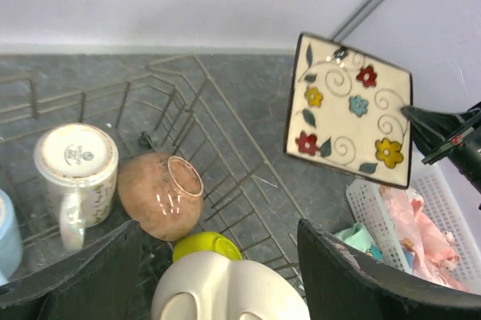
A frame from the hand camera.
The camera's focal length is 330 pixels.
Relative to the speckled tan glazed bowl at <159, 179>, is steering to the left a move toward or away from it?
toward
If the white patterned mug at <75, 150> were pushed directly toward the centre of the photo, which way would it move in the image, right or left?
right
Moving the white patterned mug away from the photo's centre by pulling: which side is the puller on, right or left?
left
